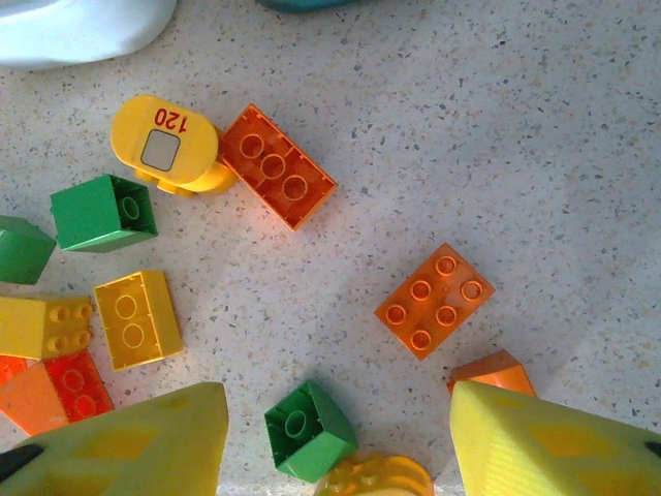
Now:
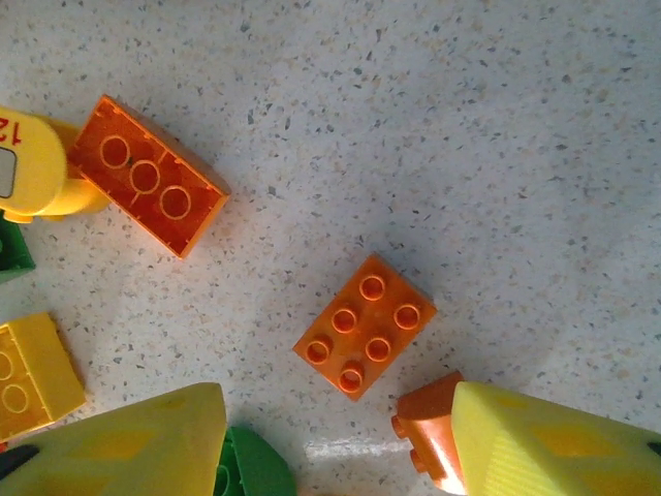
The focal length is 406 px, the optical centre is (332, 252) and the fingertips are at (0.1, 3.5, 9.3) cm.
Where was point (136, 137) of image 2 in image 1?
[271, 136]
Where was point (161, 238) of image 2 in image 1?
[280, 213]
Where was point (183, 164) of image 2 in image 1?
[306, 159]
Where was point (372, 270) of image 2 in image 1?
[446, 252]
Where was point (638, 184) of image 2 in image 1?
[658, 210]
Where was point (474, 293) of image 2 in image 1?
[522, 286]
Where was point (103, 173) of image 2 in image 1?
[240, 161]
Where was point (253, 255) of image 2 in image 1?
[342, 240]
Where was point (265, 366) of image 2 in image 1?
[341, 333]
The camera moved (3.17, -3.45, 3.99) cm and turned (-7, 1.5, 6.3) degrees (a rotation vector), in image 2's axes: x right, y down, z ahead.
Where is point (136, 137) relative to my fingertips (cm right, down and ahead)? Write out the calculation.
In image 1: (271, 136)
Lens distortion: small
Corrected for the turn = (271, 136) rotated by (7, -1.5, -6.3) degrees = (241, 88)
Shift in x = 241 - 136 = 105 px
Pixels from centre = 241 - 332 = -91 px
Depth = (focal length · move right - pixels from centre · move ahead) / shift = (406 · 3.17 - (-91) · 3.99) / 105 = (1287.02 - (-363.09)) / 105 = 1650.11 / 105 = 15.7 cm
Right of the camera = (x - centre x) · depth / focal length = (136 - 332) · 15.7 / 406 = -7.6 cm
Down from the camera = (y - centre y) · depth / focal length = (137 - 252) · 15.7 / 406 = -4.4 cm
Offset = (right, down, depth) - fingertips = (-7.6, -4.4, 15.7) - (0.1, 3.5, 9.3) = (-7.7, -7.9, 6.4) cm
If I closed now, would that point be between the fingertips? no
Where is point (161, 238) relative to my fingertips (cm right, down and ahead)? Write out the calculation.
In image 1: (280, 213)
Lens distortion: small
Corrected for the turn = (280, 213) rotated by (7, -1.5, -6.3) degrees = (261, 169)
Shift in x = 261 - 161 = 100 px
Pixels from centre = 261 - 332 = -71 px
Depth = (focal length · move right - pixels from centre · move ahead) / shift = (406 · 3.17 - (-71) · 3.99) / 100 = (1287.02 - (-283.29)) / 100 = 1570.31 / 100 = 15.7 cm
Right of the camera = (x - centre x) · depth / focal length = (161 - 332) · 15.7 / 406 = -6.6 cm
Down from the camera = (y - centre y) · depth / focal length = (238 - 252) · 15.7 / 406 = -0.5 cm
Offset = (right, down, depth) - fingertips = (-6.6, -0.5, 15.7) - (0.1, 3.5, 9.3) = (-6.7, -4.0, 6.4) cm
If I closed now, would that point be between the fingertips? no
